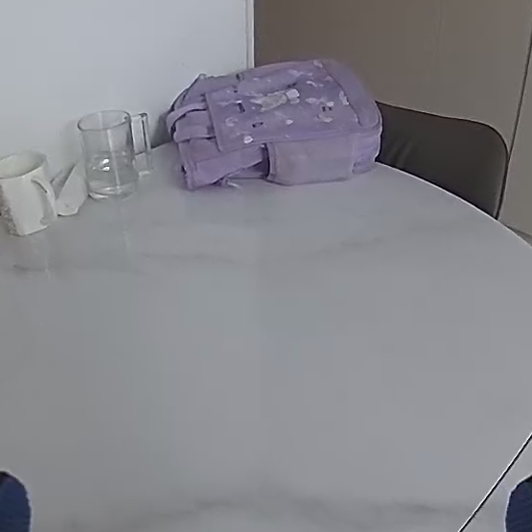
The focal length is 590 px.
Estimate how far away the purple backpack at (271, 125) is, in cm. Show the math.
True span ≈ 33.7 cm
Edge pixels: (171, 139), (379, 112)
Span in the image = √((379 - 171)² + (139 - 112)²) = 210 px
Depth = focal length × true span / span in the image = 590 × 33.7 / 210 = 94.7 cm
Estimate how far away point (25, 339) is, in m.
0.638
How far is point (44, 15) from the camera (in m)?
0.744
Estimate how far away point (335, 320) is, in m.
0.664
